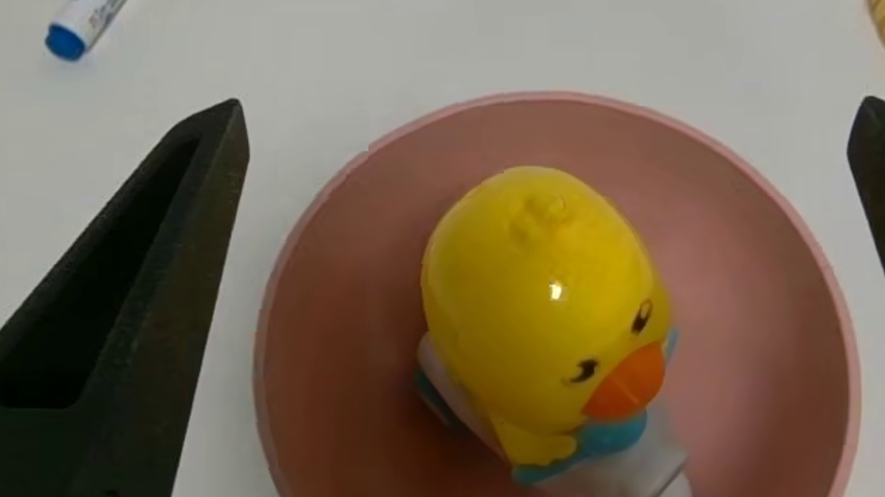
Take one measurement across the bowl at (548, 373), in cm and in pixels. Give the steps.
Real size: about 15.1 cm
Edge pixels: (254, 373), (857, 373)
Size in pixels = 857 - 254 = 603 px
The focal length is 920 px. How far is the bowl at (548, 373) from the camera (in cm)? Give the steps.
Distance = focal length * real size / size in pixels = 920 * 15.1 / 603 = 23.0 cm
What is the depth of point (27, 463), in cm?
6.7
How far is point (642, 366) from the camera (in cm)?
20.9
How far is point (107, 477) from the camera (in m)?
0.071
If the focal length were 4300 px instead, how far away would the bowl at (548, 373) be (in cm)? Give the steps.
Distance = focal length * real size / size in pixels = 4300 * 15.1 / 603 = 107.7 cm
